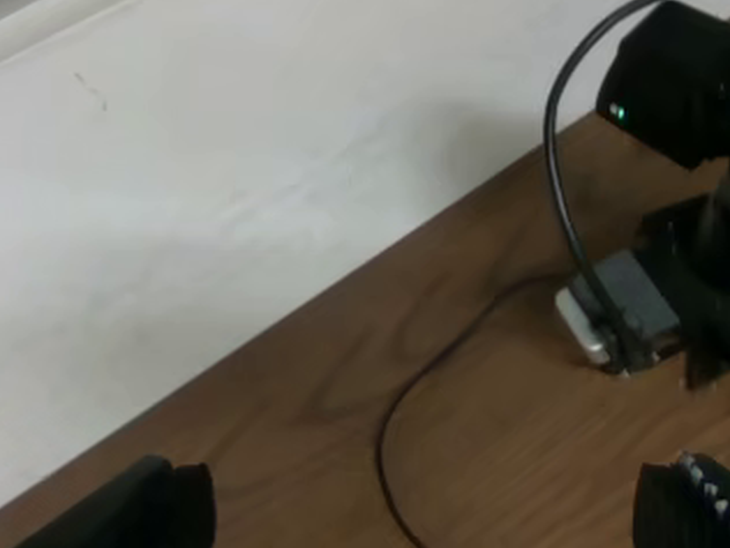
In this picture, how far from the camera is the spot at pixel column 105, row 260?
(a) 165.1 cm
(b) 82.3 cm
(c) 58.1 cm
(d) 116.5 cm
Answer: c
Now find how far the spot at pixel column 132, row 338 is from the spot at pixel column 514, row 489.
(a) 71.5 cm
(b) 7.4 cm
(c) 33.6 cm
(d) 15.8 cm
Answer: c
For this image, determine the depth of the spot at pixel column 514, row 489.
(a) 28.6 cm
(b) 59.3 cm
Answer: b
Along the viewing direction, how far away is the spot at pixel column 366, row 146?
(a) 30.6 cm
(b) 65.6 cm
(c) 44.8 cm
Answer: b
